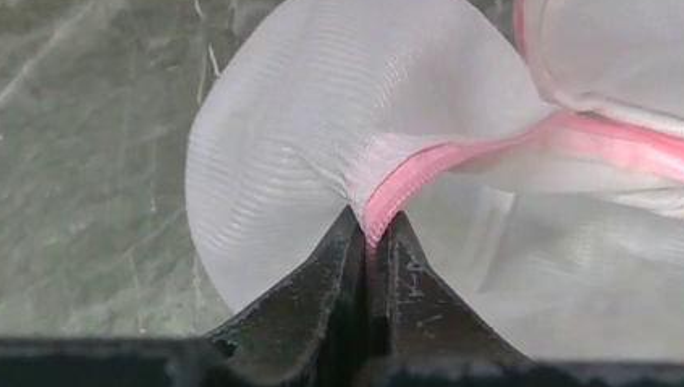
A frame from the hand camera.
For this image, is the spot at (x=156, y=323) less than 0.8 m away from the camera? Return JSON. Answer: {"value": true}
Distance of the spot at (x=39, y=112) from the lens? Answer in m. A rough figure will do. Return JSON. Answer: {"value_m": 0.35}
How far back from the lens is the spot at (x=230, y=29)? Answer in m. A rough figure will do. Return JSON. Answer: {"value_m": 0.36}
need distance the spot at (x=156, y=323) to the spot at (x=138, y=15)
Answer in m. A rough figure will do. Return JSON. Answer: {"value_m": 0.15}
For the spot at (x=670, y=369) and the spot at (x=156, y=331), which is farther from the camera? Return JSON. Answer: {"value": "spot at (x=156, y=331)"}
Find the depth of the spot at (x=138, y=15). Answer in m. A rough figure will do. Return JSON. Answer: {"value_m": 0.35}
